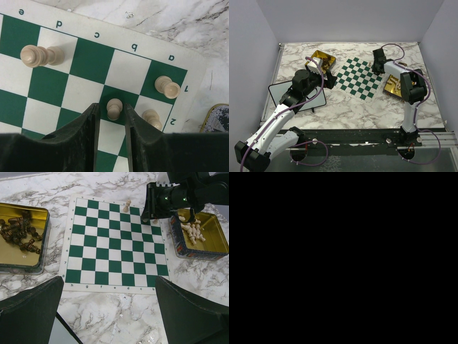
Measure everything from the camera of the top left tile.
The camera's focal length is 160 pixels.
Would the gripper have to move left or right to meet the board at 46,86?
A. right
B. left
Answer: B
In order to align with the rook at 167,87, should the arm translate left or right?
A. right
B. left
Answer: A
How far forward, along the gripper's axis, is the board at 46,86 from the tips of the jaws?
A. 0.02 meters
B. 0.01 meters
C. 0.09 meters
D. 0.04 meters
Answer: A
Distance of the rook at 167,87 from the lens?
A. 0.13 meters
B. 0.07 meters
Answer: A
